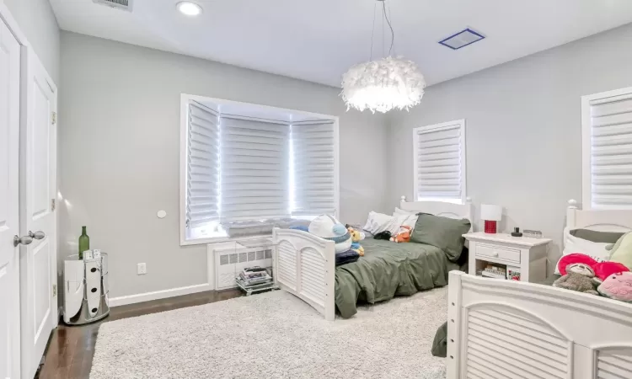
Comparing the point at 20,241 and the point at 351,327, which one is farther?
the point at 351,327

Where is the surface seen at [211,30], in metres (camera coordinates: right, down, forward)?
(-0.94, -1.44, 2.97)

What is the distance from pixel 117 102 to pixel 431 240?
3.60 metres

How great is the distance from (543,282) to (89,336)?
3.34 meters

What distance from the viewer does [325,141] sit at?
4555 mm

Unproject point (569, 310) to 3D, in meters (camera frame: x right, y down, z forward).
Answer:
(1.02, 0.49, 1.32)

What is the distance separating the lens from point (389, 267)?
320 centimetres

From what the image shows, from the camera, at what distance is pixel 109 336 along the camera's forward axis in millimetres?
2516

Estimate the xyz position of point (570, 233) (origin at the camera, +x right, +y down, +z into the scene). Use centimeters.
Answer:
(225, 39, 290)

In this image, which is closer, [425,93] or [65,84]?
[65,84]

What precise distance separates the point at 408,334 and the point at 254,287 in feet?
5.64

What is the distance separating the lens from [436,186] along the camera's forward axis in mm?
4398

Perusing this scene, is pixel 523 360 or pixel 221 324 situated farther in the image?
pixel 221 324

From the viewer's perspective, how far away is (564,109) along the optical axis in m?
3.22

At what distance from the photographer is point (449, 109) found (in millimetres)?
4254

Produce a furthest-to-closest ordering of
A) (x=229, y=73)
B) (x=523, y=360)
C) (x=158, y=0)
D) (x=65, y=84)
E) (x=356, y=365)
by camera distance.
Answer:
1. (x=229, y=73)
2. (x=65, y=84)
3. (x=158, y=0)
4. (x=356, y=365)
5. (x=523, y=360)

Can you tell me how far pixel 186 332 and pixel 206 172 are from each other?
1800 millimetres

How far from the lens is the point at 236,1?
2.50m

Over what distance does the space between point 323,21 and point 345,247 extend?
6.60 feet

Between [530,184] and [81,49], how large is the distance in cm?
464

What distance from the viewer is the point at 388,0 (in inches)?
96.2

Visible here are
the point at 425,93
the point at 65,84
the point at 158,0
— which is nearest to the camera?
the point at 158,0

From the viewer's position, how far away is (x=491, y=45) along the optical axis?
3244 millimetres
